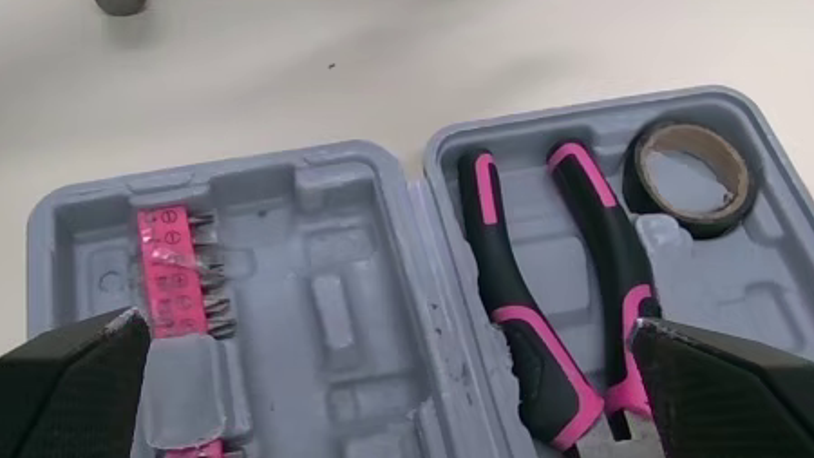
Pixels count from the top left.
Does the black tape roll exceed the width that fits between gripper fingers opened to 3 in? Reply YES or NO. Answer: NO.
To land on the pink bit strip, should the black tape roll move up or down on screen? Answer: Down.
left or right: which way should the black tape roll move to be centred horizontally in the shot? Answer: Left.
